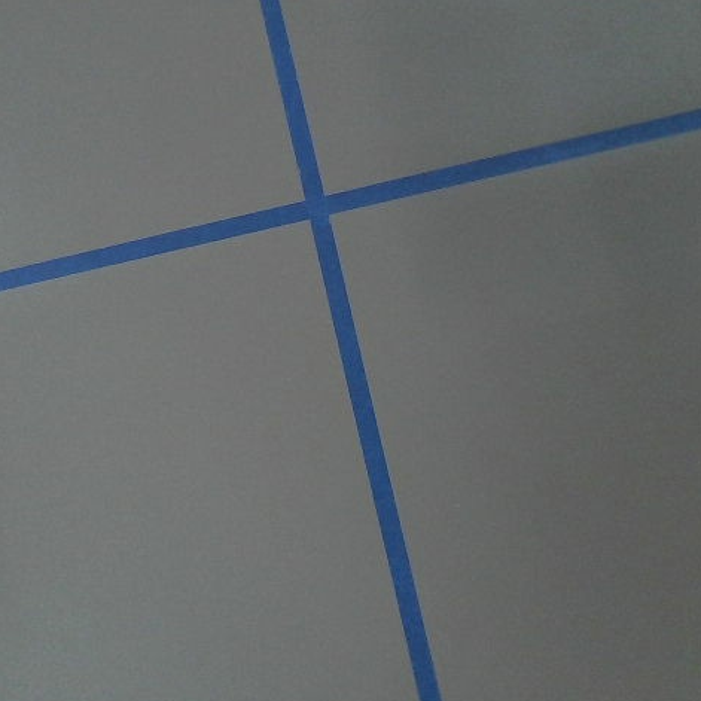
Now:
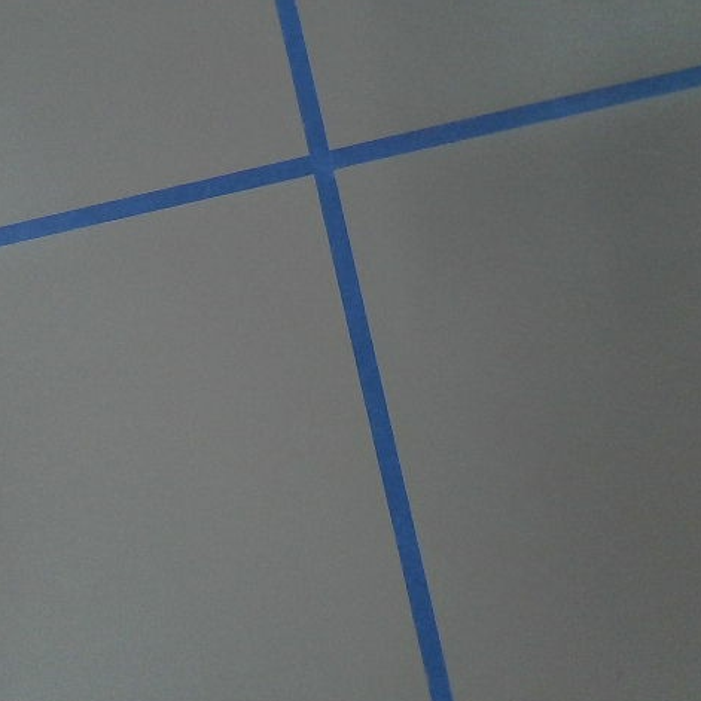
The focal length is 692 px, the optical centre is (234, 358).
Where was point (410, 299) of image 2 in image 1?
[405, 343]
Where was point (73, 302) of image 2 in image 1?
[74, 346]
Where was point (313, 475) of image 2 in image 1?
[311, 516]
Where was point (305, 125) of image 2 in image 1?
[301, 171]
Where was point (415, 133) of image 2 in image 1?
[410, 179]
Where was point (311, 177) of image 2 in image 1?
[307, 222]
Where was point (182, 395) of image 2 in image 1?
[181, 437]
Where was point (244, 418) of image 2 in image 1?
[243, 460]
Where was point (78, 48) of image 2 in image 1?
[78, 96]
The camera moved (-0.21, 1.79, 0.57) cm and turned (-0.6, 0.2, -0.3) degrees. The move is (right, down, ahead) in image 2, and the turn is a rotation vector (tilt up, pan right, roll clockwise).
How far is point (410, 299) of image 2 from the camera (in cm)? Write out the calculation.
Match in image 1: (405, 343)
Lens distortion: small
Corrected for the turn = (405, 343) rotated by (0.6, -0.2, 0.3) degrees = (403, 337)
Disparity in y = 337 − 299 = 38 px
Pixels from centre = 337 − 358 = -21 px
Depth = (focal length × move down − pixels from centre × move ahead) ÷ disparity = (692 × 1.79 − (-21) × 0.57) ÷ 38 = (1238.68 − (-11.97)) ÷ 38 = 1250.65 ÷ 38 = 32.9 cm
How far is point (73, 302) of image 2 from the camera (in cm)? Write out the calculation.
Match in image 1: (74, 346)
Lens distortion: small
Corrected for the turn = (74, 346) rotated by (0.6, -0.2, 0.3) degrees = (71, 338)
Disparity in y = 338 − 302 = 36 px
Pixels from centre = 338 − 358 = -20 px
Depth = (focal length × move down − pixels from centre × move ahead) ÷ disparity = (692 × 1.79 − (-20) × 0.57) ÷ 36 = (1238.68 − (-11.4)) ÷ 36 = 1250.08 ÷ 36 = 34.7 cm
